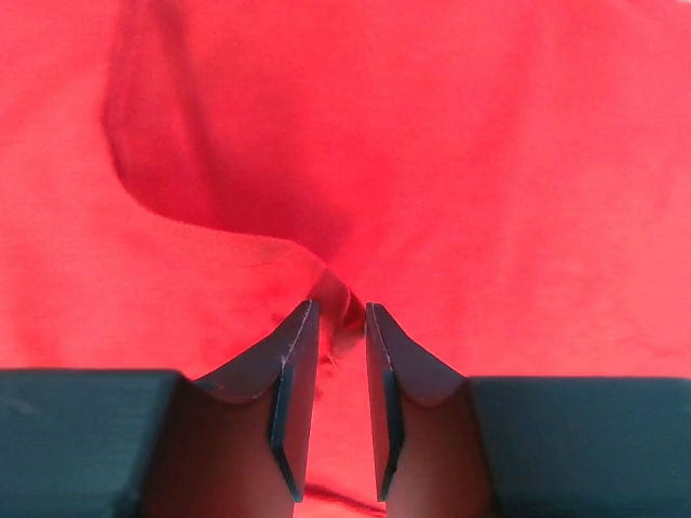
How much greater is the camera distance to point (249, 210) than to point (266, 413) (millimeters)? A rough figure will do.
About 104 mm
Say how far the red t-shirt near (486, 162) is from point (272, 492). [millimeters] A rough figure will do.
About 144 mm
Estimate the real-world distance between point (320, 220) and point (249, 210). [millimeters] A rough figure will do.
About 28 mm
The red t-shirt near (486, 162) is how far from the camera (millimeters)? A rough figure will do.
About 172 mm
